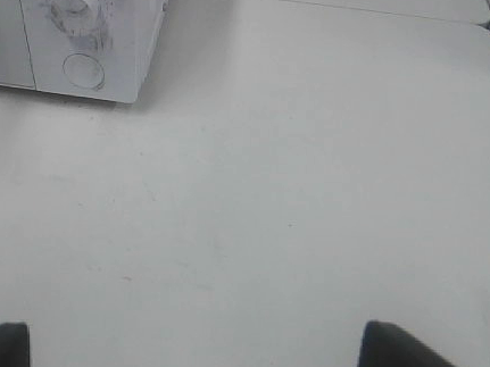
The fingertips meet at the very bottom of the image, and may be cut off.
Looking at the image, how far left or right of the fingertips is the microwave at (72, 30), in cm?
left by 9.0 centimeters
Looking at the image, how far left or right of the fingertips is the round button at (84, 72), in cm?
left by 8.9 centimeters
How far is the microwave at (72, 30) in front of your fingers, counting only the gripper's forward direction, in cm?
about 36.9 centimeters
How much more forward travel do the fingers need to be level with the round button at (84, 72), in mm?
about 409 millimeters
